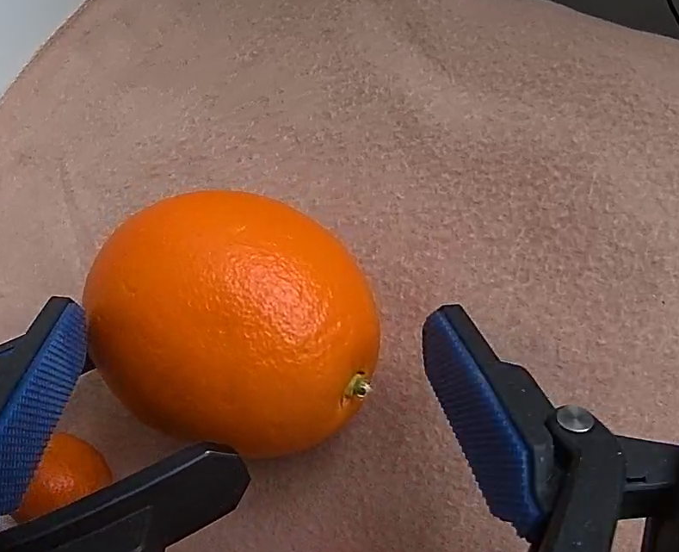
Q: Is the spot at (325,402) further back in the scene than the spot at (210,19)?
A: No
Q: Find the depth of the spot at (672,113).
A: 5.3 inches.
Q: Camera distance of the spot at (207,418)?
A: Roughly 4.2 inches from the viewpoint.
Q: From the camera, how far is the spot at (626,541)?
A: The camera is 4.3 inches from the spot at (626,541).
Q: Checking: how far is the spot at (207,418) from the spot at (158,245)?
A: ~1.5 inches
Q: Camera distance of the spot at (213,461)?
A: Depth: 3.7 inches.
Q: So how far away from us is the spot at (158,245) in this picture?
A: Estimated at 4.2 inches.
